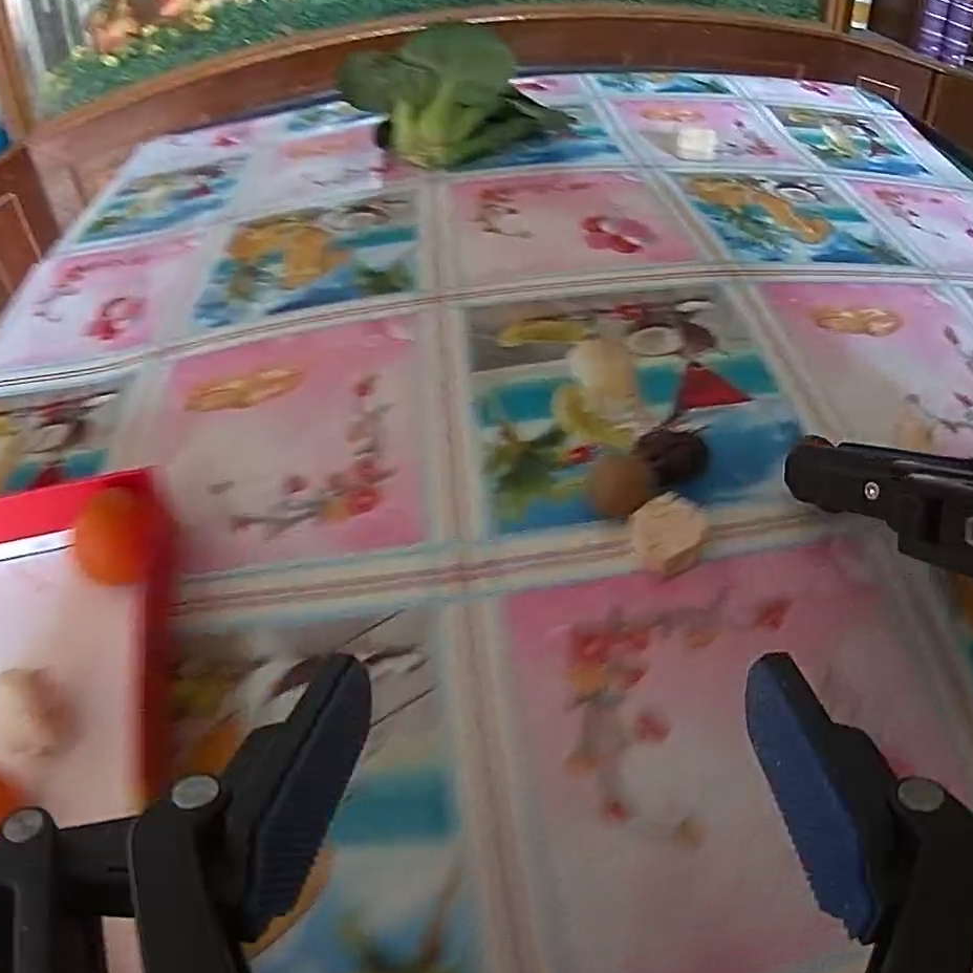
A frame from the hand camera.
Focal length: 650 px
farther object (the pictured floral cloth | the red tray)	the pictured floral cloth
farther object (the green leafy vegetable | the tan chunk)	the green leafy vegetable
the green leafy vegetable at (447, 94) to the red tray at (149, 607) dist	36 cm
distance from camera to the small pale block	39 cm
